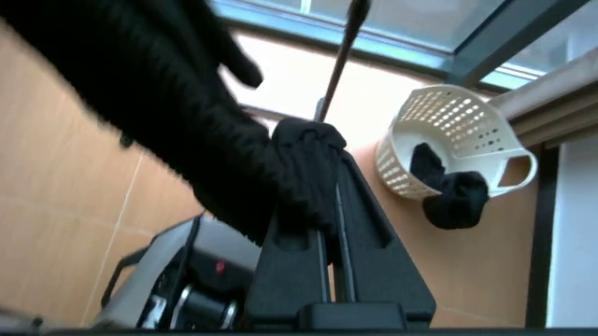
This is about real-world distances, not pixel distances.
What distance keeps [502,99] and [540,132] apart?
177 millimetres

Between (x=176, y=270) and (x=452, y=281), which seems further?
(x=452, y=281)

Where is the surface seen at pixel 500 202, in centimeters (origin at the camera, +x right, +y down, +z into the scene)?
(85.2, 14.7, 127.0)

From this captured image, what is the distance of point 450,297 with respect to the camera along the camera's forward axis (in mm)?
1170

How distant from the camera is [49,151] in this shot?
1.15m

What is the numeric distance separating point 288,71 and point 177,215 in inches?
28.79

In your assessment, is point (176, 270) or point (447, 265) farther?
point (447, 265)

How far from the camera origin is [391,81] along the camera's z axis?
1305 millimetres

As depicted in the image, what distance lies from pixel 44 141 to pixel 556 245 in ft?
6.60

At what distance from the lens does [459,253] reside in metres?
1.21

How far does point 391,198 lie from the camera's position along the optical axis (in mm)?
1223

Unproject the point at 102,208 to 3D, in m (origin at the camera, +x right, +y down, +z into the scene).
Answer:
(-0.739, 0.155, 1.122)

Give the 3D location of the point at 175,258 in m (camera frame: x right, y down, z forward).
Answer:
(-0.369, 0.270, 0.895)

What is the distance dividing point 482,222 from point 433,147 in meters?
0.37

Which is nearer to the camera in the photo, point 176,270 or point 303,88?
point 176,270

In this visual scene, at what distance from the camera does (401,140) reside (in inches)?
49.56

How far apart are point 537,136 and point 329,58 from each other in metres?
0.86

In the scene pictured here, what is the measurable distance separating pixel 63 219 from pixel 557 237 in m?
1.87

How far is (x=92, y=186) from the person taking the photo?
3.721 ft

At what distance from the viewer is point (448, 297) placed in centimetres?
116.9

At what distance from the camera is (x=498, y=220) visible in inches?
49.22
